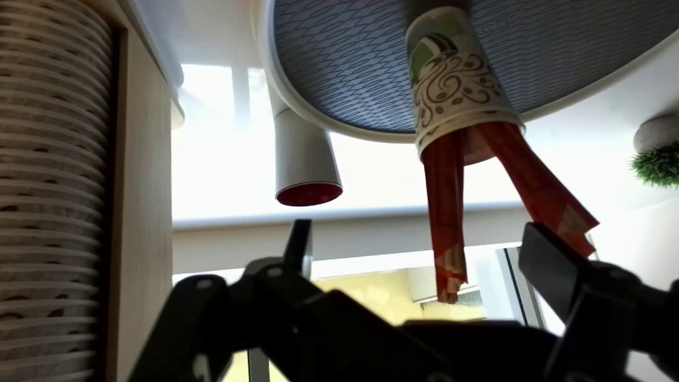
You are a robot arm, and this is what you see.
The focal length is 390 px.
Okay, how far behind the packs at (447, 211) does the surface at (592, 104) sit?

0.314 m.

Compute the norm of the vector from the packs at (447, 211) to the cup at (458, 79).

0.108 m.

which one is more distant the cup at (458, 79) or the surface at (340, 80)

The surface at (340, 80).

